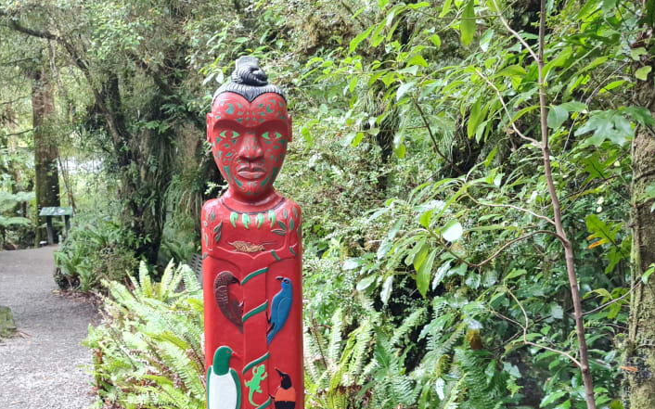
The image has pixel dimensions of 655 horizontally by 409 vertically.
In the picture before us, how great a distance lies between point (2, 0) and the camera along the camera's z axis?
254 inches

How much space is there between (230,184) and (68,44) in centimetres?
673

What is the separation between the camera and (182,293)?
6.03 meters

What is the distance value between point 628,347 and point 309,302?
255 centimetres

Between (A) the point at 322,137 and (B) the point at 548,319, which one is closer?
(B) the point at 548,319

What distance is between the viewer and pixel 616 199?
279cm

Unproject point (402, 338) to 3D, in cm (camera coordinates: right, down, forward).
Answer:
(56, 102, 452)

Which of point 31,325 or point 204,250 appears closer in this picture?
point 204,250

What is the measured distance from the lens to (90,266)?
10.4m

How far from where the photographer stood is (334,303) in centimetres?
443

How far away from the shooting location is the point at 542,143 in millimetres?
1968

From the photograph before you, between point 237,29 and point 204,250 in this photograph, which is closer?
point 204,250

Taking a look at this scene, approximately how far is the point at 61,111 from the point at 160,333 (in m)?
8.17

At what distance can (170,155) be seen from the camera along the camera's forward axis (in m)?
10.4

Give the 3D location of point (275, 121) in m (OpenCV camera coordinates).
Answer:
(-0.23, -0.36, 2.59)

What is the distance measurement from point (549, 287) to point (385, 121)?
6.20 ft

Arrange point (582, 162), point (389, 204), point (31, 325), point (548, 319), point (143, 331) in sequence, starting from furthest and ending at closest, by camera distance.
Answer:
point (31, 325)
point (143, 331)
point (548, 319)
point (389, 204)
point (582, 162)

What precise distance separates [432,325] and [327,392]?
1125 millimetres

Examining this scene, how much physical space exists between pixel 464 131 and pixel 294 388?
2221 mm

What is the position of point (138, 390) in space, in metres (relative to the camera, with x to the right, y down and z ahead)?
(-1.44, 1.42, 4.35)

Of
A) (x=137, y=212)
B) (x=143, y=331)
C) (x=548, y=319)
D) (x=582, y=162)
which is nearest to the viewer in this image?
(x=582, y=162)

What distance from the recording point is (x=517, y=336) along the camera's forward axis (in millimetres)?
3504

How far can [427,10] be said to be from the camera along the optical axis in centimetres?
386
